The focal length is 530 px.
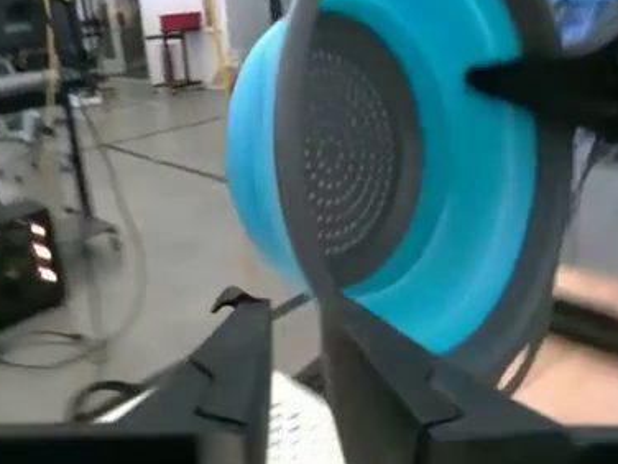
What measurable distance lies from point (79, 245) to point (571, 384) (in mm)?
2747

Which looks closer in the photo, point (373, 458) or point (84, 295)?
point (373, 458)

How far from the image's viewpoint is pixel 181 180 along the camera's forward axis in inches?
162.08

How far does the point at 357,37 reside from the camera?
0.267 metres

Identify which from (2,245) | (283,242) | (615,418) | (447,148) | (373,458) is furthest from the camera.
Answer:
(2,245)

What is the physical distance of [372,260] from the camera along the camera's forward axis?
0.274 metres

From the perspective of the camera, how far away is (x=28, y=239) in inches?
88.22

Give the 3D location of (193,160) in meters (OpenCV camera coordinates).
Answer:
(-1.019, -0.623, 4.553)

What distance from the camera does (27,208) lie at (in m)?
2.281

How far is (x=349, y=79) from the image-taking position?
0.879ft

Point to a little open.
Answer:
(298, 364)

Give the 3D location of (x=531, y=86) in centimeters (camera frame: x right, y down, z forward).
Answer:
(10.8, -7.2, 27.3)

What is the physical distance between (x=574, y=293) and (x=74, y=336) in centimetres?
199.3

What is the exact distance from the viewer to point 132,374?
6.419ft

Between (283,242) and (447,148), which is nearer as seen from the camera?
(283,242)

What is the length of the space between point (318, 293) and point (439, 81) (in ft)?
0.544

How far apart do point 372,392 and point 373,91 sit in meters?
0.226

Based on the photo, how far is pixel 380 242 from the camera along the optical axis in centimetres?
27.9
